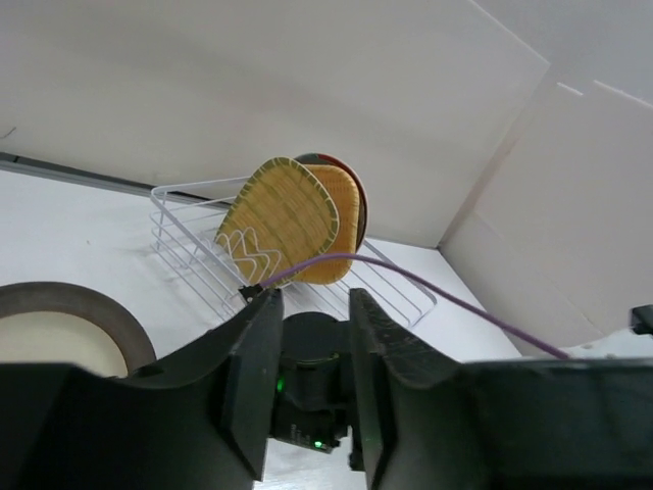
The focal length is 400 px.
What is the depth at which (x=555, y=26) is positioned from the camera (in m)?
0.868

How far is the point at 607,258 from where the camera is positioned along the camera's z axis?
80.9 cm

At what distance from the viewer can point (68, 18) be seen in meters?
0.569

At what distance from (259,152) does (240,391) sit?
0.764 meters

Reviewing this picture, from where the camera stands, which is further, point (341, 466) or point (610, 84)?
point (610, 84)

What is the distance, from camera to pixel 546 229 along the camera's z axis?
925mm

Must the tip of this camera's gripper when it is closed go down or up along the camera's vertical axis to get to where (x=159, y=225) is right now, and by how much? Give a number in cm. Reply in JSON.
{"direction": "up", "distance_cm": 5.8}

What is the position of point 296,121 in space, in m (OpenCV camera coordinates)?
(-0.066, -0.256, 0.793)

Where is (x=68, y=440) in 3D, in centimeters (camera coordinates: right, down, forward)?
(-2.5, 1.8, 3.7)

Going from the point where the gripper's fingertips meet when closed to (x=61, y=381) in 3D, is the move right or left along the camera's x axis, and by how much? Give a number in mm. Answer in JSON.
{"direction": "left", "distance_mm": 19}

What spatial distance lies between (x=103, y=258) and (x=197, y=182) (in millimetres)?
273

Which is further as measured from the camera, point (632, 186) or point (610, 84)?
point (610, 84)

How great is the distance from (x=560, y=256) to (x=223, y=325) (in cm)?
95.9

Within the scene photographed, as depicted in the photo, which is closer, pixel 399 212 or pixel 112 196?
pixel 112 196

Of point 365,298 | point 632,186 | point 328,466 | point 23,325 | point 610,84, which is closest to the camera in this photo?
point 365,298

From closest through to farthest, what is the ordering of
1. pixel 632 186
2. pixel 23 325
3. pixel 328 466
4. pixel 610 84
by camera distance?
pixel 23 325 < pixel 328 466 < pixel 632 186 < pixel 610 84

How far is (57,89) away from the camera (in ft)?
2.028

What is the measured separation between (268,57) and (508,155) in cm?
66.8

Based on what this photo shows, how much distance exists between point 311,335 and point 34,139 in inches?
25.03

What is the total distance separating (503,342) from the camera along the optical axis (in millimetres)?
907

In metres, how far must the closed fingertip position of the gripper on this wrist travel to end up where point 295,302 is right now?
0.552

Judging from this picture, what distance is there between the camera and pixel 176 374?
0.070 meters

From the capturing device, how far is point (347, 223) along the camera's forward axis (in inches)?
25.28

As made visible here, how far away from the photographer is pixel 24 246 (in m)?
0.531

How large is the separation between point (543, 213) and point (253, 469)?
3.259ft

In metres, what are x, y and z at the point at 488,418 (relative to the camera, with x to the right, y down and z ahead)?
(0.014, 0.015, 0.035)

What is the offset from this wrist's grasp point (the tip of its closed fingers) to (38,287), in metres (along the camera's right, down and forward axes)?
(-0.312, 0.024, 0.282)
